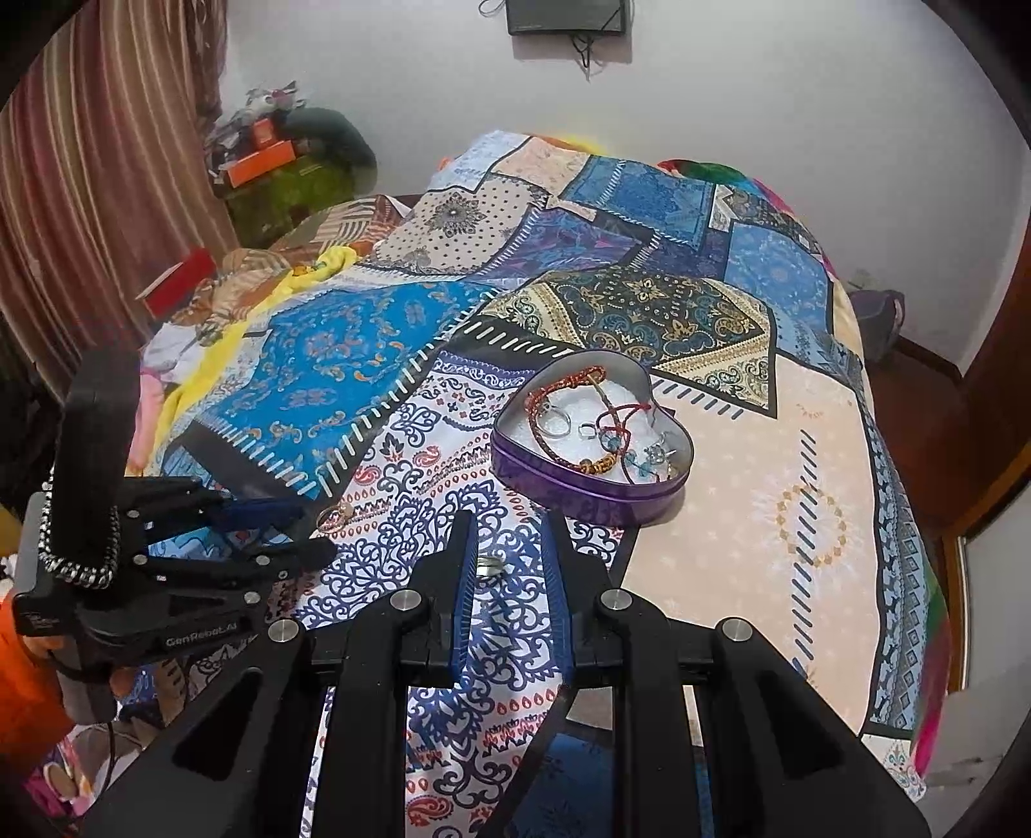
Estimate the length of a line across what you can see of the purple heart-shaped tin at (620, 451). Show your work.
True size ≈ 9.7 cm
Edges: (516, 392), (683, 488)
Size in the image = √((683 − 516)² + (488 − 392)²) = 193 px
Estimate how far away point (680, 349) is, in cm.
27.7
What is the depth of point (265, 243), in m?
1.391
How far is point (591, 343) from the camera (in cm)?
28.7
